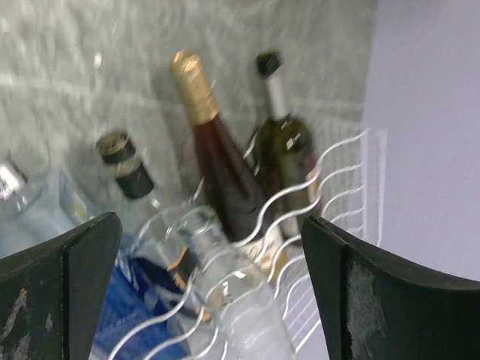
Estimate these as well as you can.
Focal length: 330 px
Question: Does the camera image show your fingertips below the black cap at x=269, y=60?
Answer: Yes.

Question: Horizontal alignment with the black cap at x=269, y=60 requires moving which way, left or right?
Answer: Looks like right.

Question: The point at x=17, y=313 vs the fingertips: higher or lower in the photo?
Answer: The point at x=17, y=313 is lower in the photo.

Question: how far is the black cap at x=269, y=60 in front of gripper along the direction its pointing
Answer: That'd be 22.8 cm.

